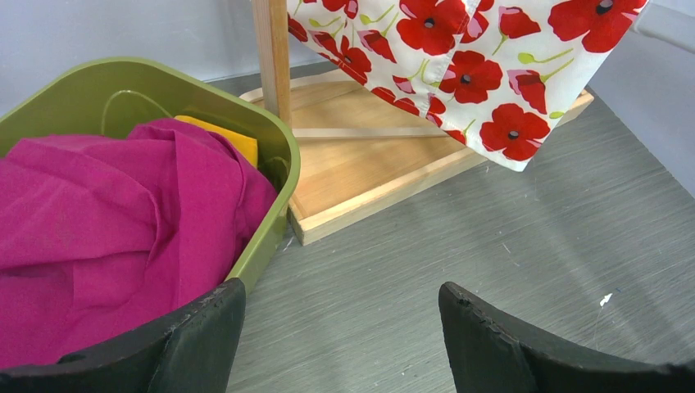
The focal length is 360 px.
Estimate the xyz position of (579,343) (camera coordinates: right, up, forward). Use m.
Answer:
(0.288, -0.180, 0.435)

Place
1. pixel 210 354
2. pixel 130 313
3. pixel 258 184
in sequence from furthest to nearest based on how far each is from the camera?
1. pixel 258 184
2. pixel 130 313
3. pixel 210 354

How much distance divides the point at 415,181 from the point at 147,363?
0.42m

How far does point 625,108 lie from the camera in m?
0.63

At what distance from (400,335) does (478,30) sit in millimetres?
328

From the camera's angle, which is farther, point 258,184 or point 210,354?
point 258,184

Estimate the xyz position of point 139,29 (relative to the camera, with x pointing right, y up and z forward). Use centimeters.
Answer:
(-30.5, 25.0, 51.5)

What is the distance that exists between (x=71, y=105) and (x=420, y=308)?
0.45 metres

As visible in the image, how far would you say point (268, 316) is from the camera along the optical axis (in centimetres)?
41.1

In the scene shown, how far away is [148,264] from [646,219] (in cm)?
66.0

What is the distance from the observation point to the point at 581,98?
0.57 m

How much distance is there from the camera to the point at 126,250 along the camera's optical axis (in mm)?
274

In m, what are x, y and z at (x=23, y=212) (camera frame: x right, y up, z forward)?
(-0.229, -0.010, 0.247)

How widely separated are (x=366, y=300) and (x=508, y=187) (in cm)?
27.6

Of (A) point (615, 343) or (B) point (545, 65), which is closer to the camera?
(B) point (545, 65)

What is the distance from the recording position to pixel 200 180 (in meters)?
0.29

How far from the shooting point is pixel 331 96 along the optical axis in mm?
562

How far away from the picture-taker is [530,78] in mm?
291

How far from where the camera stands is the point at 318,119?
0.54 m

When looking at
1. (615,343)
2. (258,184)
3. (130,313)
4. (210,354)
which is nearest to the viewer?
(210,354)

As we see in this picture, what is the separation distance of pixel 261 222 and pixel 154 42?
15.49 inches

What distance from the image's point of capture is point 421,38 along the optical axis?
313 millimetres
